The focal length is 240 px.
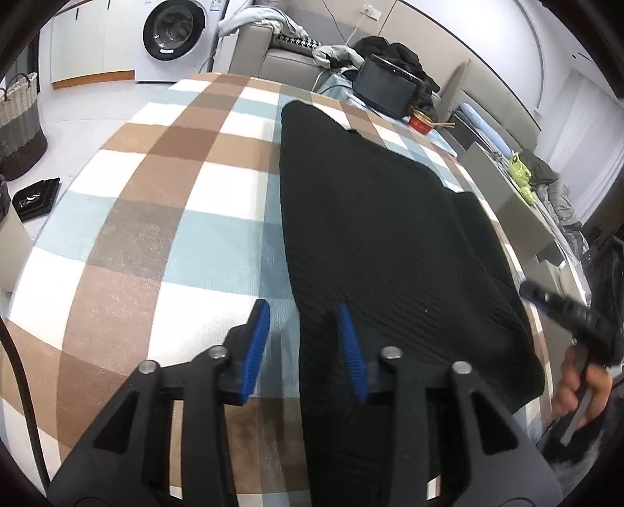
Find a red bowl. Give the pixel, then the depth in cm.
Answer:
[419, 123], 95.7 cm

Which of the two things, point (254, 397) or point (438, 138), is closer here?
point (254, 397)

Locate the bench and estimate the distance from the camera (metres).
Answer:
[156,218], 0.170 metres

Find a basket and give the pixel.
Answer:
(19, 128)

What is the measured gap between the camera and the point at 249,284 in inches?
6.66

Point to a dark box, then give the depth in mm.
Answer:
[385, 89], 850 mm

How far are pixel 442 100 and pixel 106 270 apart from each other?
3.524 metres

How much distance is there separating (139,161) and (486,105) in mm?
3784

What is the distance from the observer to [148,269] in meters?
0.146

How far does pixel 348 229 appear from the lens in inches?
7.92

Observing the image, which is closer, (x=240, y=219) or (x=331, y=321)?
(x=331, y=321)

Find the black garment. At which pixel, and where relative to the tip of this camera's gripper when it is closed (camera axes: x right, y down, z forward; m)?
(382, 249), offset (0.068, -0.032, 0.072)

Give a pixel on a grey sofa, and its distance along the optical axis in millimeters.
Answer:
(280, 59), 1208 millimeters

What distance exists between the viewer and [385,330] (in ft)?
0.540

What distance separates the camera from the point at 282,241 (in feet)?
0.663

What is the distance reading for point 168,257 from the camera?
0.157 m

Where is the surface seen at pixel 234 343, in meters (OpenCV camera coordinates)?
(-0.027, 0.037, 0.084)

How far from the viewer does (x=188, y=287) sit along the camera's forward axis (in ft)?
0.495

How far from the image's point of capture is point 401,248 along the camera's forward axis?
21.1cm

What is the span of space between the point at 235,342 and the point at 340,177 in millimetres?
195

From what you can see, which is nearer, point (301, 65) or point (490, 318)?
point (490, 318)

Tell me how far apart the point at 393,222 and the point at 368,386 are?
19.1cm

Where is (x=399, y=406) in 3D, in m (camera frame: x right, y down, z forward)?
(0.026, 0.045, 0.052)
